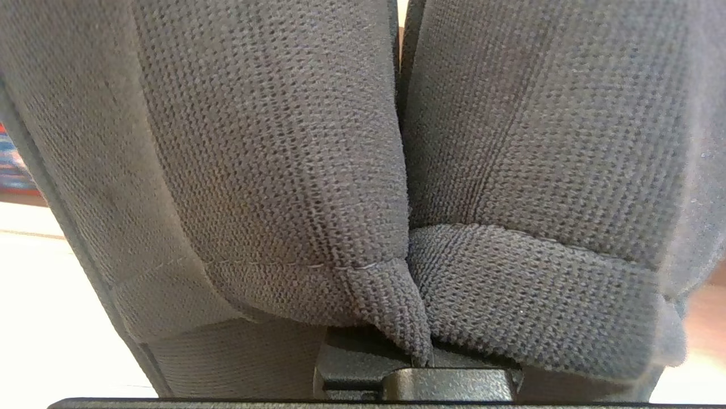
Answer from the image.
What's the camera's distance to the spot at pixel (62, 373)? 26.6 inches
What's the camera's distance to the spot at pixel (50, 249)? 33.2 inches
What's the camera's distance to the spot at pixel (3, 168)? 32.2 inches
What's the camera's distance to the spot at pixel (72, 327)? 28.9 inches
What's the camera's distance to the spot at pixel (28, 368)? 26.5 inches
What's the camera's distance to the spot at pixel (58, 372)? 26.6 inches
